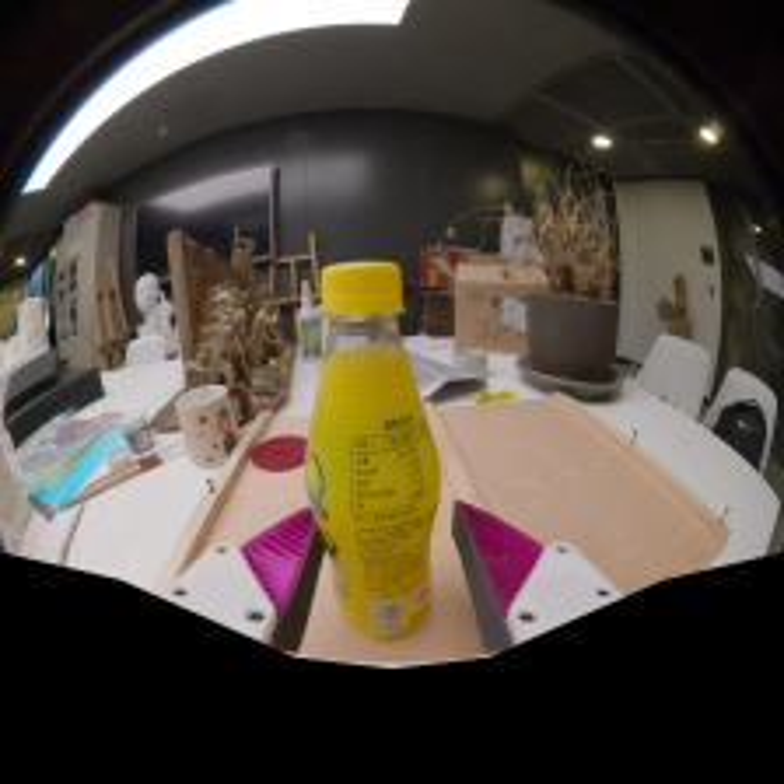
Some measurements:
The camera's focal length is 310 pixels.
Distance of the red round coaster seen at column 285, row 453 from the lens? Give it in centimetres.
39.9
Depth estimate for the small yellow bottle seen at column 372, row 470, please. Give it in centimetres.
11.3
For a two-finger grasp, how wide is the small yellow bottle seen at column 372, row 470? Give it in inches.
2.1
